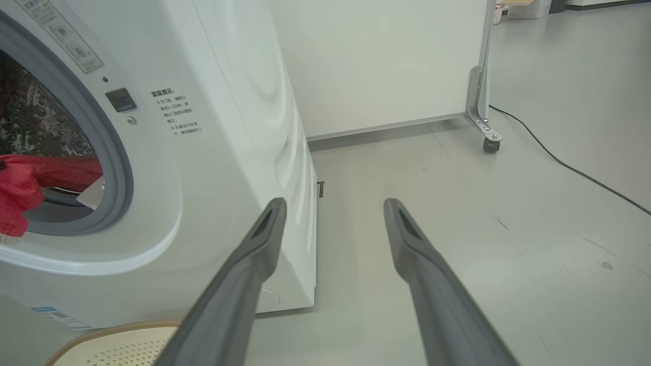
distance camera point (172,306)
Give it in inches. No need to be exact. about 18 in
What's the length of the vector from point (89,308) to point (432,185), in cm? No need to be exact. about 83 cm
